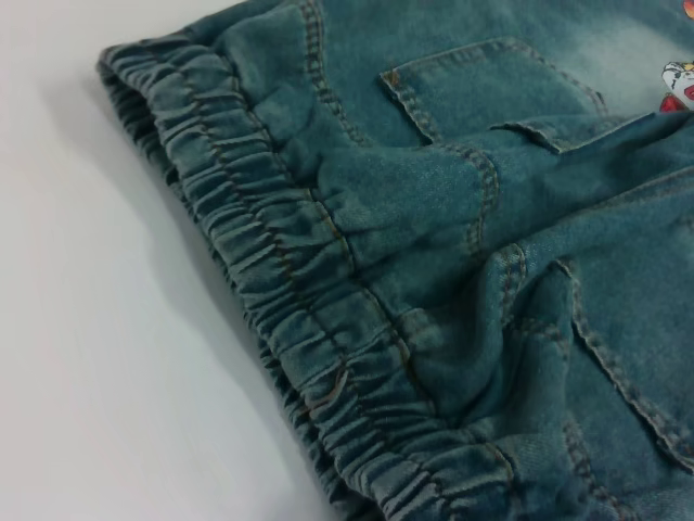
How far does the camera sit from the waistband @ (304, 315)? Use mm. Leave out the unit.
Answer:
226
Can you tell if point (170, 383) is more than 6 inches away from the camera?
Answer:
yes
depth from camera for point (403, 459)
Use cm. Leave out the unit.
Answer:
20.6
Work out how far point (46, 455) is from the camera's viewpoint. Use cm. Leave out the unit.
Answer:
18.8
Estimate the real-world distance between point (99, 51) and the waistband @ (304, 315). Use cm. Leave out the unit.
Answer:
14.2
